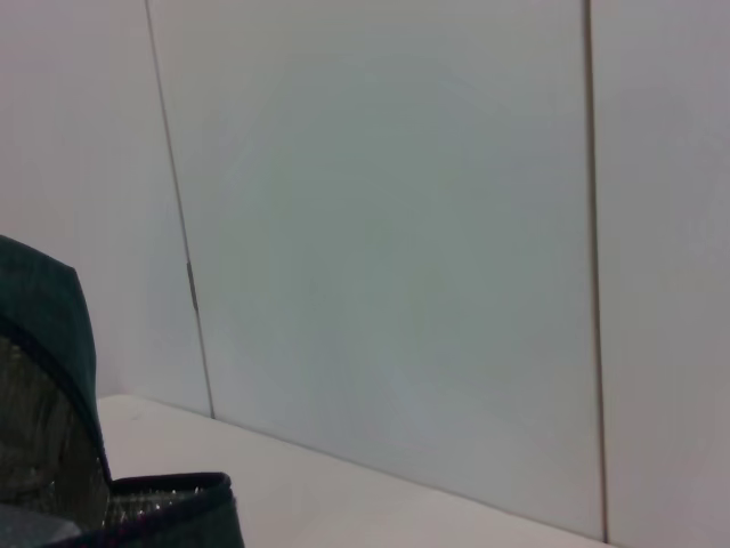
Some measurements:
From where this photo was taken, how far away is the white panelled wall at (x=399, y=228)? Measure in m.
0.43 metres
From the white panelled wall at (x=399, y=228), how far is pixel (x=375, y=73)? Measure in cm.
10 centimetres
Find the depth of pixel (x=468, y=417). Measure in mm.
437 millimetres
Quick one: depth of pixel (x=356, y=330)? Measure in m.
0.48 metres
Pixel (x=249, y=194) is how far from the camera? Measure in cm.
51 centimetres
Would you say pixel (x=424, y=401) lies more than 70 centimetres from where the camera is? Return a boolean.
false
